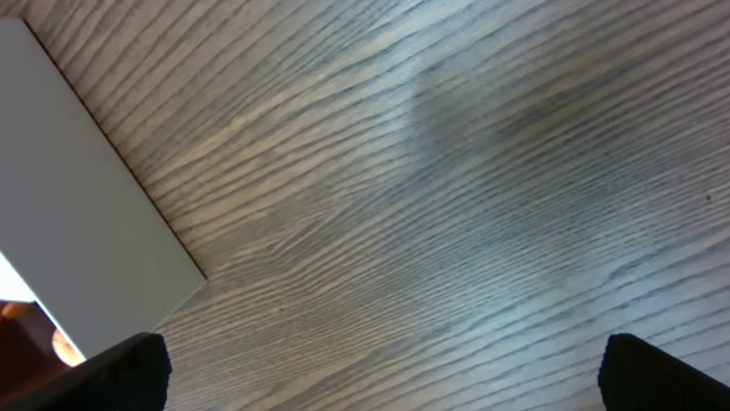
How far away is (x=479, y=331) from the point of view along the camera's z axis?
10.38 inches

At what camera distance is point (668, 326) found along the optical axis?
23.2 centimetres

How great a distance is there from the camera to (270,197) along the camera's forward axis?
26.6 centimetres

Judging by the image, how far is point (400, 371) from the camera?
28.9cm

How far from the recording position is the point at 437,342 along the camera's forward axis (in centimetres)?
27.4

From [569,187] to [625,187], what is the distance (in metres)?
0.03

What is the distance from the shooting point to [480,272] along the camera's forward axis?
0.25 m

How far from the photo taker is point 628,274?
228 mm

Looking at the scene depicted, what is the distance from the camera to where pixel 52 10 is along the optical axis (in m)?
0.26

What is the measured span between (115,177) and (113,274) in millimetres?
61

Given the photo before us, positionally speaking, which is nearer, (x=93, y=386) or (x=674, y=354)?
(x=93, y=386)

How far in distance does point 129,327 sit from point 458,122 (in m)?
0.20

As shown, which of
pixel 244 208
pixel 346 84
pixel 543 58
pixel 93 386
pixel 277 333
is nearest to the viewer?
pixel 93 386

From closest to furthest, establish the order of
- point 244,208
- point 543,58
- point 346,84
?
point 543,58 → point 346,84 → point 244,208

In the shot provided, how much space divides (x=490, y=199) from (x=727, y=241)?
11.2 cm

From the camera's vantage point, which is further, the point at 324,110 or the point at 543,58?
the point at 324,110

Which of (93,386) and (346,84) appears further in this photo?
(346,84)

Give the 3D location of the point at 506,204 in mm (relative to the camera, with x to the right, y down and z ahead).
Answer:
(72, -1, 231)

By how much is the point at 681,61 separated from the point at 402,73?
122 millimetres

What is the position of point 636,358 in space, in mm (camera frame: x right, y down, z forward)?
(49, 28, 81)

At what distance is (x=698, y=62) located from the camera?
18.6 centimetres

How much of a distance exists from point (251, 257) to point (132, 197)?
0.08m

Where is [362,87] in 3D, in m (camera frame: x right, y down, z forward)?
(-0.001, -0.059, 0.228)
